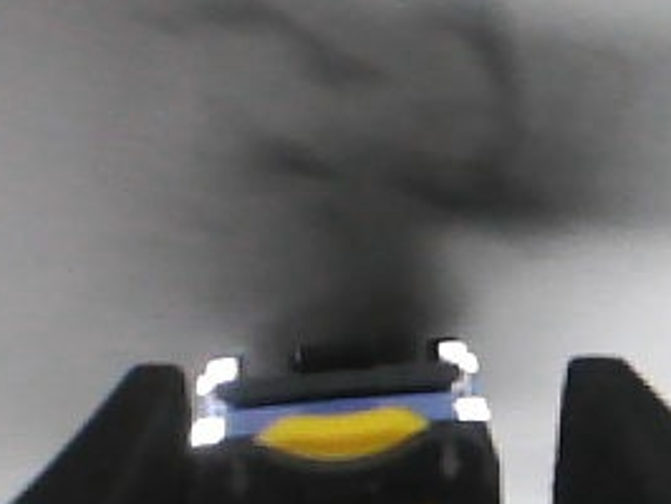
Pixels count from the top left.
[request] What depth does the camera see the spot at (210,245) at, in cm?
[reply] About 15 cm
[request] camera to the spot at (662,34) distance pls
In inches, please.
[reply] About 6 in
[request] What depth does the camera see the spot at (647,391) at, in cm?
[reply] About 11 cm
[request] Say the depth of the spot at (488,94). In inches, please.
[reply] About 6 in
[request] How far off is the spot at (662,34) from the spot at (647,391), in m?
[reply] About 0.06 m
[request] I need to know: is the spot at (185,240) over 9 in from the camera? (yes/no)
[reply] No
